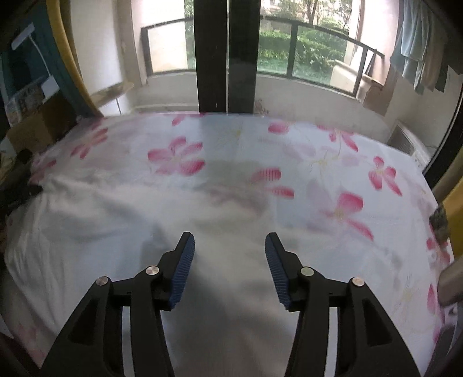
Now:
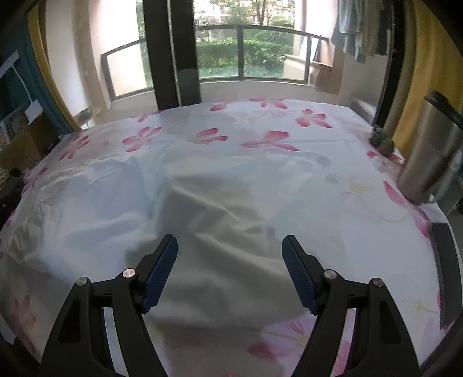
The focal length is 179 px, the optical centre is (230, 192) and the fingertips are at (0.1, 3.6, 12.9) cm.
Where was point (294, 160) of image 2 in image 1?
[370, 254]
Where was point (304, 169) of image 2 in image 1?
[374, 270]
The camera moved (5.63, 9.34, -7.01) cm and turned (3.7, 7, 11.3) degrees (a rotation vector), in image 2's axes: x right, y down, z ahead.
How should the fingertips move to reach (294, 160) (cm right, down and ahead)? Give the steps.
Match in image 1: (370, 254)
Lens distortion: too large to triangulate
Estimated depth ≈ 23.2 cm
Right of the camera ≈ 8.7 cm
Down from the camera ≈ -4.5 cm
Offset = (right, down, depth) - fingertips = (8.7, -4.5, 23.2) - (0.1, 3.6, 12.9) = (8.6, -8.1, 10.3) cm
Between the fingers? no
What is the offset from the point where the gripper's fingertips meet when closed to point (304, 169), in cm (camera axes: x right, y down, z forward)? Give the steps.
Match in image 1: (374, 270)
Lens distortion: too large to triangulate
Estimated depth ≈ 21.8 cm
Right of the camera ≈ 9.6 cm
Down from the camera ≈ -3.0 cm
Offset = (right, down, depth) - fingertips = (9.6, -3.0, 21.8) - (0.1, 3.6, 12.9) = (9.5, -6.6, 8.9) cm
Between the fingers? no
